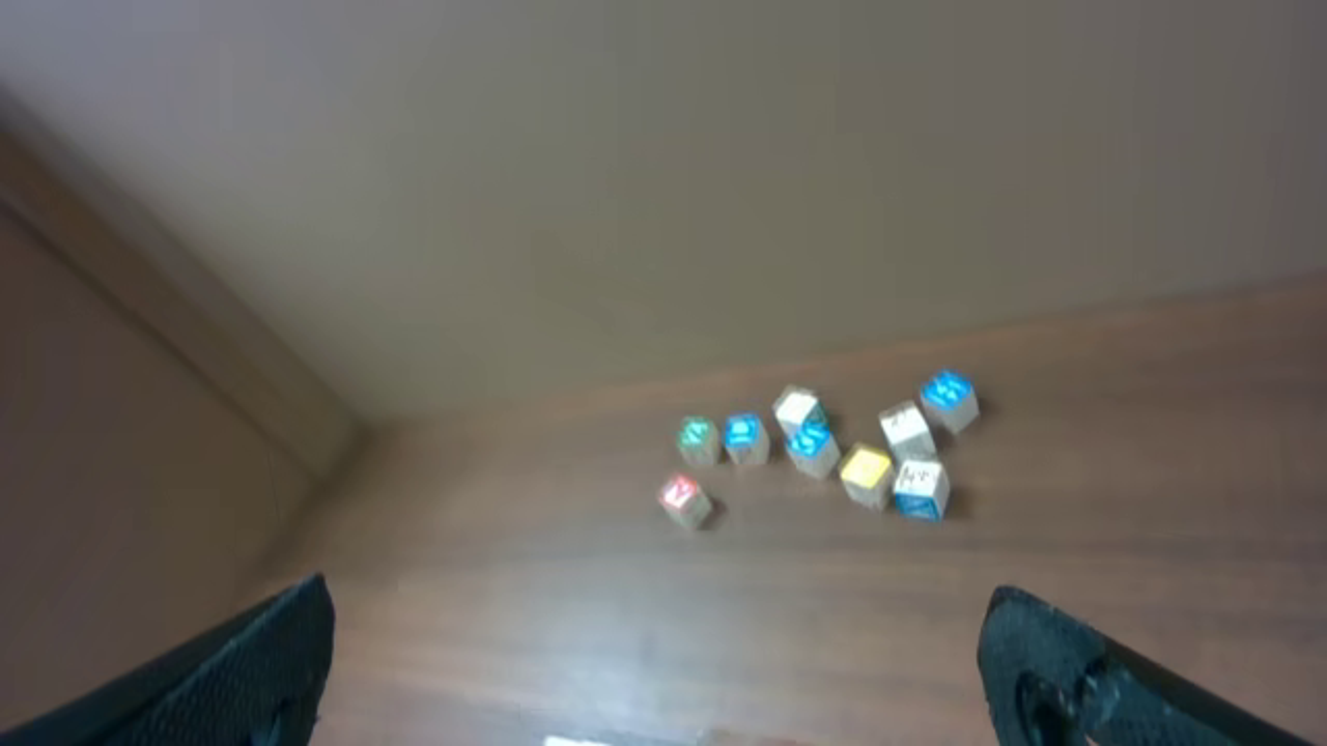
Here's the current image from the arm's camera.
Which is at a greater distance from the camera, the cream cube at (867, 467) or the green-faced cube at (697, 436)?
green-faced cube
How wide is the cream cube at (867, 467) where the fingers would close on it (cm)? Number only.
3.6
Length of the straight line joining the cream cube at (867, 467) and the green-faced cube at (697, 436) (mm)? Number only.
171
